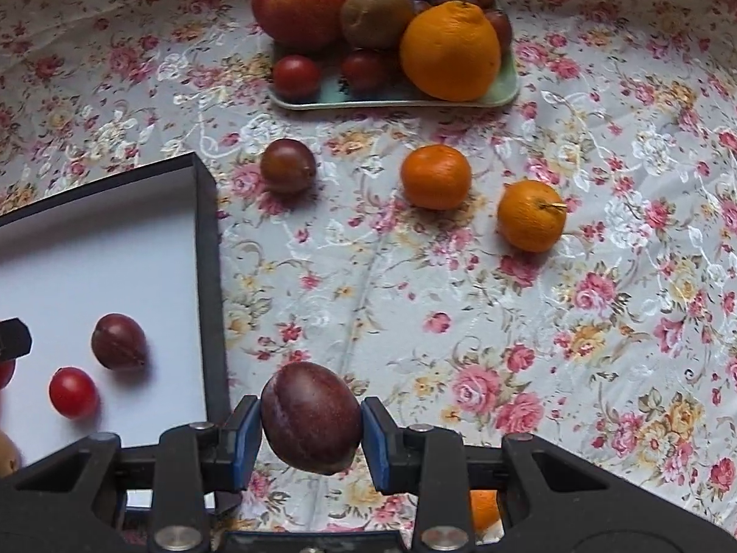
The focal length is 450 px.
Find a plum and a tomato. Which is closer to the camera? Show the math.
Plum: at (310, 412), depth: about 12.1 cm
Tomato: at (296, 77), depth: about 28.8 cm
Compare the depths: 12.1 < 28.8
Closer: plum
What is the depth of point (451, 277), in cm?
25.7
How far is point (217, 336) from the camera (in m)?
0.256
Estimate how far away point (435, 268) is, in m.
0.260
